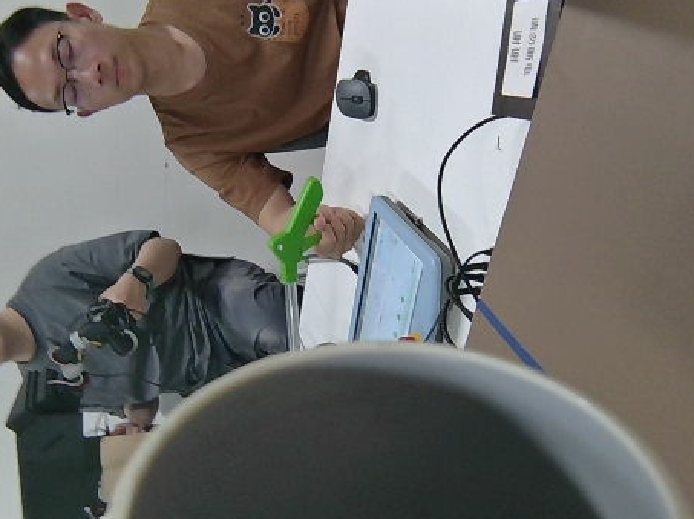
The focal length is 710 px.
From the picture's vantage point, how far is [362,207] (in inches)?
44.53

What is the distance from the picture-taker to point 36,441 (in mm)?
1292

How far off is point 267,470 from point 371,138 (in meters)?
0.96

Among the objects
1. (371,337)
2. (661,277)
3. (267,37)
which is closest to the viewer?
(661,277)

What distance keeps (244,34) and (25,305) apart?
92.8 centimetres

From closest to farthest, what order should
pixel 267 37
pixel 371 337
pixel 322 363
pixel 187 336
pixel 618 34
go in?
pixel 322 363, pixel 618 34, pixel 371 337, pixel 267 37, pixel 187 336

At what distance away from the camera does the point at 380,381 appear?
16.1 centimetres

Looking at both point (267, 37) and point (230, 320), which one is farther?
point (230, 320)

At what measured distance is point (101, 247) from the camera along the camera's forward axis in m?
1.76

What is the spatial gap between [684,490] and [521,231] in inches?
8.83

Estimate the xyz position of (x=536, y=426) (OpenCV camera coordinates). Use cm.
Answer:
(4.0, 3.5, 15.0)

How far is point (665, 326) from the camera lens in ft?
1.43

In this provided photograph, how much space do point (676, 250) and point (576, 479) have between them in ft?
1.06

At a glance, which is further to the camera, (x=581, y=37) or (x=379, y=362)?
(x=581, y=37)

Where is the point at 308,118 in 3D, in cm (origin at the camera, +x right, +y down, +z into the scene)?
(-7.7, -28.2, 142.7)

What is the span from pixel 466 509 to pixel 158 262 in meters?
1.64

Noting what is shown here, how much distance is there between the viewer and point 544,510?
0.497 ft

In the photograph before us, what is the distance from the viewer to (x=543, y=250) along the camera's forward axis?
0.54 meters

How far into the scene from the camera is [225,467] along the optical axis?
0.485 feet

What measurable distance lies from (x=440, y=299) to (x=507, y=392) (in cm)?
70.3

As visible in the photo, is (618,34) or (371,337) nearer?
(618,34)

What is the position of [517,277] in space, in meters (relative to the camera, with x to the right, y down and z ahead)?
(0.137, 0.015, 0.576)

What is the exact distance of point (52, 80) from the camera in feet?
4.26
